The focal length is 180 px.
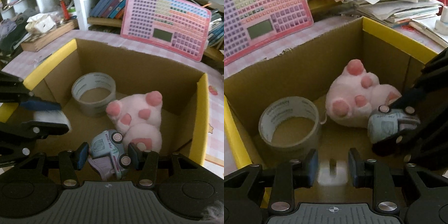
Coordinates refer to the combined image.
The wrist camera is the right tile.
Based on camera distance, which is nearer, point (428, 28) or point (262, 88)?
point (262, 88)

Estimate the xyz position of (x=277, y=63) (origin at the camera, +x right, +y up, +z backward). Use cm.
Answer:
(-7.4, 6.1, -21.8)

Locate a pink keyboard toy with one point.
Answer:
[251,13]

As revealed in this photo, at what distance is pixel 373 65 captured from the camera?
299mm

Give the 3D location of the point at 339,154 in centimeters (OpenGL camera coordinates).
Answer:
(0.4, -5.7, -24.2)

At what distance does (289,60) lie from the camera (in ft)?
0.744

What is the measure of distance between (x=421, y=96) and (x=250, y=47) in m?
0.440

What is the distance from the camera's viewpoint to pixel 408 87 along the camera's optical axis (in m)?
0.261

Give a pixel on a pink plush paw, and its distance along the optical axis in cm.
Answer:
[353, 97], 22.7 cm

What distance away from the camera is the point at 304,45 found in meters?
0.226

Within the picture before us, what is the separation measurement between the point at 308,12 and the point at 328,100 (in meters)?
0.380

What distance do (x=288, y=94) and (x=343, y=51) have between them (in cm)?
10.7

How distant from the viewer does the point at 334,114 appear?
0.753 feet

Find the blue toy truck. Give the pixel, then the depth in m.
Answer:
(390, 126), 0.181 m

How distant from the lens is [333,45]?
25.5 centimetres

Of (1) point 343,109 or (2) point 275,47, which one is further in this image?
(2) point 275,47

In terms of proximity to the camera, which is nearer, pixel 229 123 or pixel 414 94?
pixel 229 123

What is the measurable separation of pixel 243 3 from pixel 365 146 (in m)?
0.465

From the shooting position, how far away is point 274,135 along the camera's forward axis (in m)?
0.267

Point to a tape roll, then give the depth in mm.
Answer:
[290, 121], 282 mm

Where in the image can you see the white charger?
(331,172)

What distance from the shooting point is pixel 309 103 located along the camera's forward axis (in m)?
0.247
